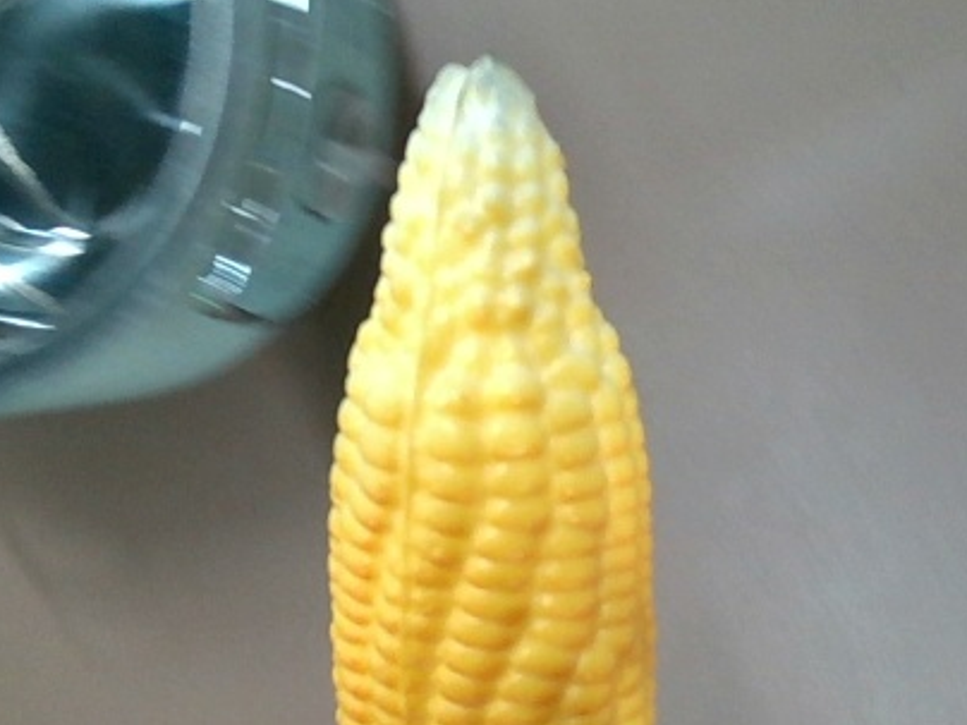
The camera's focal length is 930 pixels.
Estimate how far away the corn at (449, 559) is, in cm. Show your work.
Physical size ≈ 4.1 cm
Edges: (330, 563), (650, 553)
Size in the image = √((650 - 330)² + (563 - 553)²) = 320 px
Depth = focal length · physical size / size in the image = 930 · 4.1 / 320 = 11.9 cm
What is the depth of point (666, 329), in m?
0.37
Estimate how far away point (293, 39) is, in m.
0.25
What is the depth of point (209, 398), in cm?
38.7
